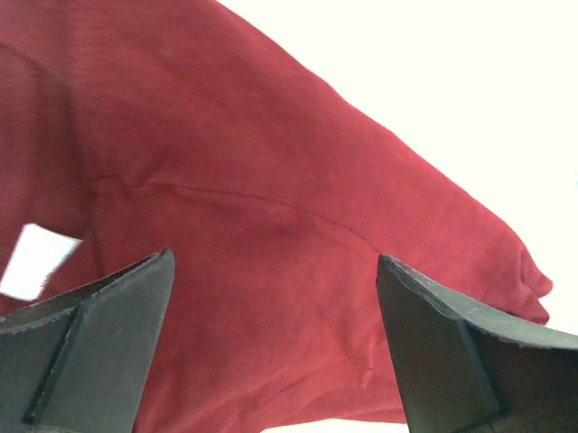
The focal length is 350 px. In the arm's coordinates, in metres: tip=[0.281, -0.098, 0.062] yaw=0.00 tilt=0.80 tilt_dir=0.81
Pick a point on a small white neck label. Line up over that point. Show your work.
Small white neck label: at (42, 250)
Where the gripper would land: (225, 228)
Error right in the image ≈ -0.080 m
Error up in the image ≈ 0.004 m
Image right, in the arm's axes = (cos(yaw), sin(yaw)) = (cos(0.00), sin(0.00)) = (1.000, 0.000)
Image up, in the arm's axes = (-sin(yaw), cos(yaw)) = (0.000, 1.000)
Move = error right × image right + error up × image up = -0.080 × (1.000, 0.000) + 0.004 × (0.000, 1.000) = (-0.080, 0.004) m
Target = tip + move = (0.281, -0.098) + (-0.080, 0.004) = (0.201, -0.094) m
Length of the move = √((-0.080)² + 0.004²) = 0.080 m
Lined up already (within 0.02 m)? 0.080 ≥ 0.02, so no
